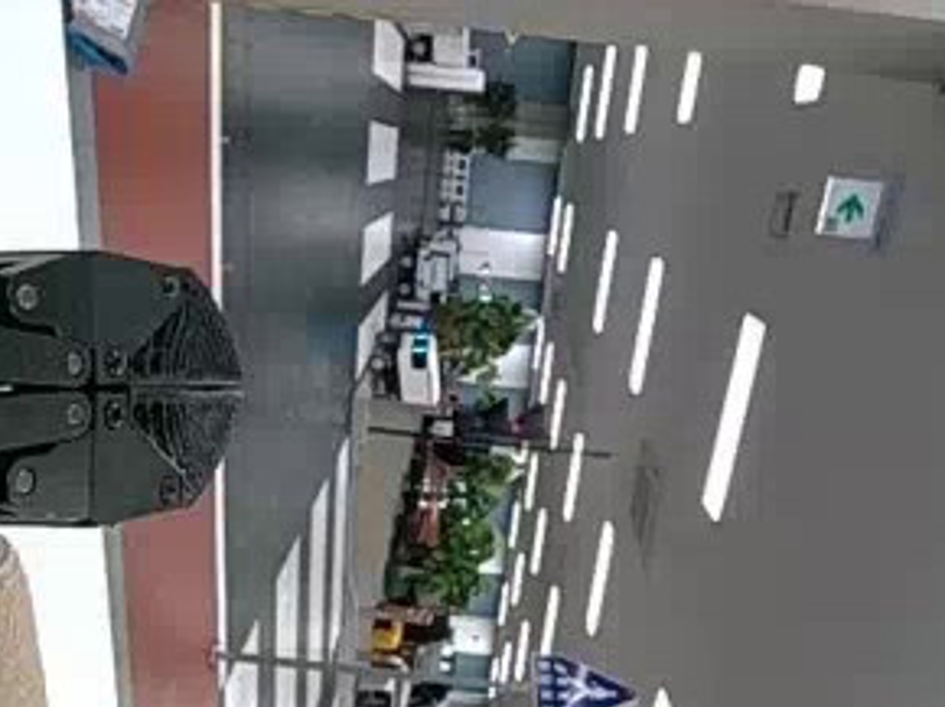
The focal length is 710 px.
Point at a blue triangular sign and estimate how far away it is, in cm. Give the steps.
Location: (581, 692)
Edge pixels: (539, 692), (633, 692)
Apparent span = 633 - 539 = 94 px
True span ≈ 44.6 cm
Depth = focal length · true span / apparent span = 710 · 44.6 / 94 = 336.9 cm
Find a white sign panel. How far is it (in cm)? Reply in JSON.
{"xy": [855, 206], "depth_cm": 279.5}
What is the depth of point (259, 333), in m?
3.705
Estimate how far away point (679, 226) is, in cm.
588.0
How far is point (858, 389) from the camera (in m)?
2.933
